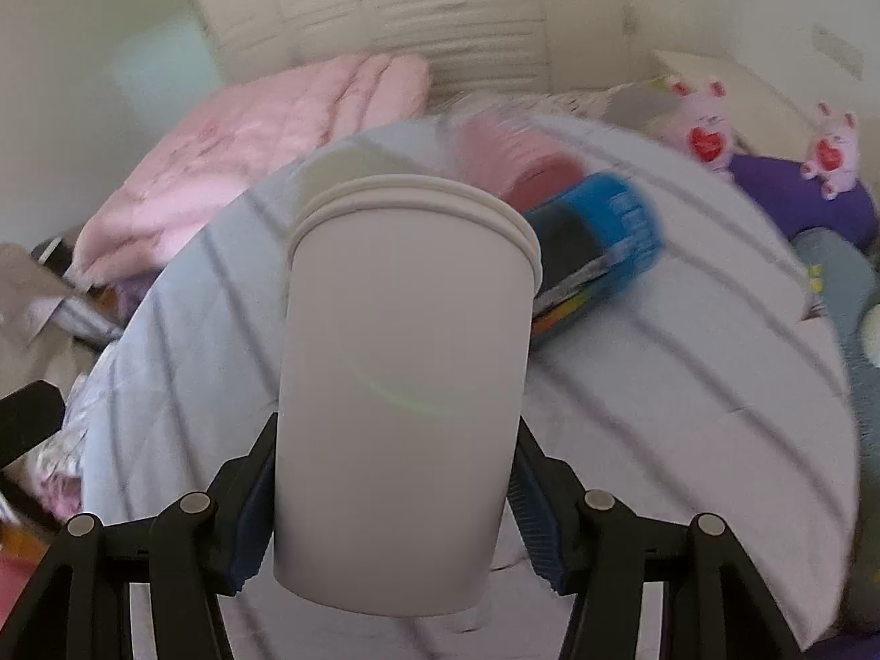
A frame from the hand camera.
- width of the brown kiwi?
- No brown kiwi visible.
